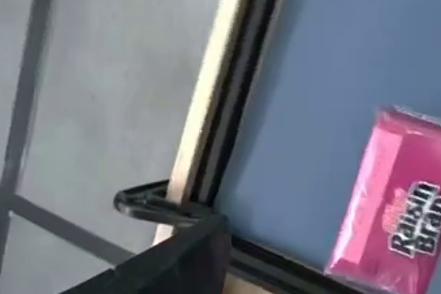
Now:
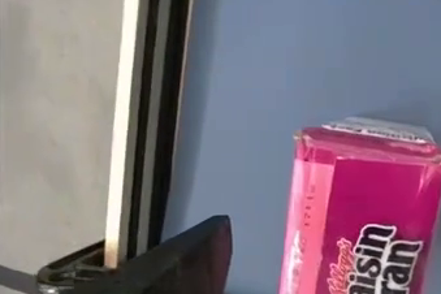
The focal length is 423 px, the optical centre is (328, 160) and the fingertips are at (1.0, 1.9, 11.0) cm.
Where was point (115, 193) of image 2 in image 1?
[191, 141]
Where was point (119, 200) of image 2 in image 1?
[191, 149]
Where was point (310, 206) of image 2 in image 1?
[379, 162]
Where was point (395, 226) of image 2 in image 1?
[439, 185]
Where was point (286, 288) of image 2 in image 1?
[350, 219]
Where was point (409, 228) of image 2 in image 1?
out of view
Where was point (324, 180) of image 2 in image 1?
[393, 145]
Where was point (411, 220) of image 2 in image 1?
out of view
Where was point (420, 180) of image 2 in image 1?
out of view
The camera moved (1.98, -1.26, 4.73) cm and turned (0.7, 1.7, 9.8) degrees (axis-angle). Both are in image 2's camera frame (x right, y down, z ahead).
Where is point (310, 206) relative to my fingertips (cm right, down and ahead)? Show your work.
Match in image 1: (379, 162)
Lens distortion: small
Without the rotation = (379, 162) rotated by (-0.7, -1.7, -9.8) degrees = (366, 160)
Disparity in x = 366 - 310 = 56 px
Pixels from centre = 366 - 328 = 38 px
Depth = (focal length * move right - pixels from centre * move ahead) / disparity = (423 * 1.98 - 38 * 4.73) / 56 = (837.54 - 179.74) / 56 = 657.8 / 56 = 11.7 cm
Right of the camera = (x - centre x) * depth / focal length = (310 - 328) * 11.7 / 423 = -0.5 cm
Down from the camera = (y - centre y) * depth / focal length = (206 - 160) * 11.7 / 423 = 1.3 cm
Offset = (right, down, depth) - fingertips = (-0.5, 1.3, 11.7) - (1.0, 1.9, 11.0) = (-1.5, -0.6, 0.7) cm
Is that point where the fingertips would close? maybe
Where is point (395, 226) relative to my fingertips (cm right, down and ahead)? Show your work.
Match in image 1: (439, 185)
Lens distortion: small
Without the rotation = (439, 185) rotated by (-0.7, -1.7, -9.8) degrees = (429, 172)
Disparity in y = 172 - 226 = -54 px
Pixels from centre = 172 - 160 = 12 px
Depth = (focal length * move down - pixels from centre * move ahead) / disparity = (423 * (-1.26) - 12 * 4.73) / (-54) = (-532.98 - 56.76) / (-54) = -589.74 / (-54) = 10.9 cm
Right of the camera = (x - centre x) * depth / focal length = (395 - 328) * 10.9 / 423 = 1.7 cm
Down from the camera = (y - centre y) * depth / focal length = (226 - 160) * 10.9 / 423 = 1.7 cm
Offset = (right, down, depth) - fingertips = (1.7, 1.7, 10.9) - (1.0, 1.9, 11.0) = (0.7, -0.2, -0.1) cm
Is that point where the fingertips would close? yes
